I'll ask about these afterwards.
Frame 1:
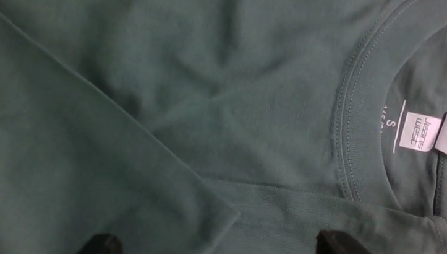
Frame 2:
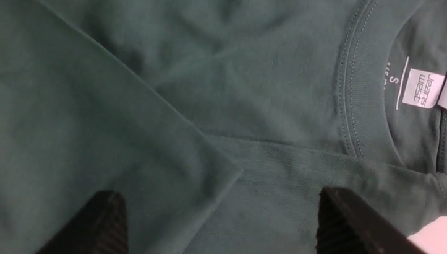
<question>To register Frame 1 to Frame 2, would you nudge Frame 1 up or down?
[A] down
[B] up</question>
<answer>[B] up</answer>
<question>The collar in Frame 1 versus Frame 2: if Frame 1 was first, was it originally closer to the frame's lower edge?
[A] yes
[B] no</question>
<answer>[A] yes</answer>
